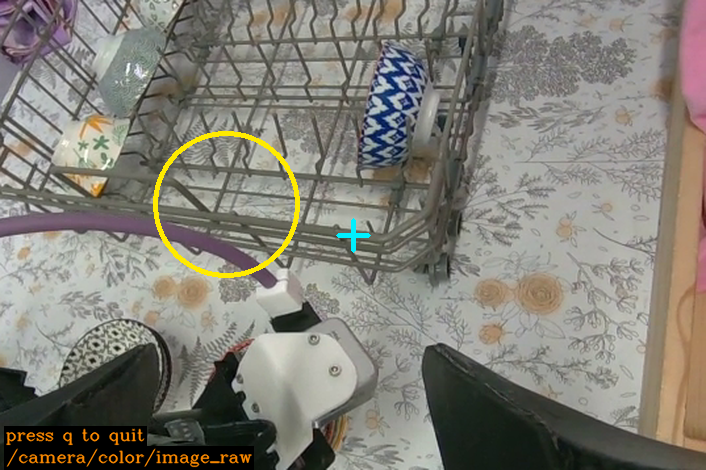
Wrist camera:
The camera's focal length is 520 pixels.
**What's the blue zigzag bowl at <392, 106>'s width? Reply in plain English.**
About 4.7cm across.

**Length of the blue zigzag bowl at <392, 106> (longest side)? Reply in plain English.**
Around 9.9cm, longest side.

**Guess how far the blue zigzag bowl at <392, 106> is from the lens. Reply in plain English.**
Depth: 42.8cm.

